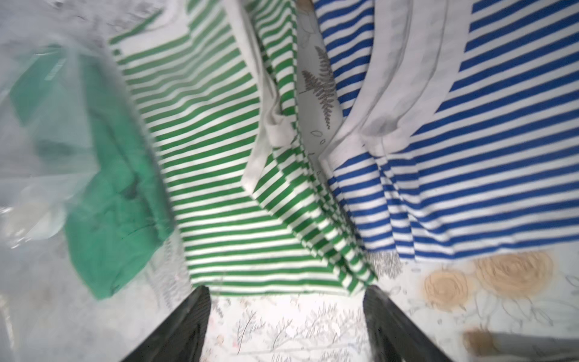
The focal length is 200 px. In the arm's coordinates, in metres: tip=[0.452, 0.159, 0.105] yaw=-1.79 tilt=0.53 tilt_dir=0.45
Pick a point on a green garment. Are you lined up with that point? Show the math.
Green garment: pixel (119, 221)
Going straight down, the gripper lands at: (316, 247)
Offset right in the picture ≈ -0.225 m
Offset up in the picture ≈ -0.002 m
Picture right, in the arm's axes = (cos(yaw), sin(yaw)) = (cos(-1.79), sin(-1.79)) = (-0.217, -0.976)
Picture up, in the arm's axes = (-sin(yaw), cos(yaw)) = (0.976, -0.217)
Move = offset right · picture right + offset up · picture up = -0.225 · (-0.217, -0.976) + (-0.002) · (0.976, -0.217) = (0.047, 0.220) m
Goal = tip + move = (0.452, 0.159) + (0.047, 0.220) = (0.499, 0.379) m
Length of the move = √(0.047² + 0.220²) = 0.225 m
Lined up (within 0.02 m)? 0.225 ≥ 0.02, so no
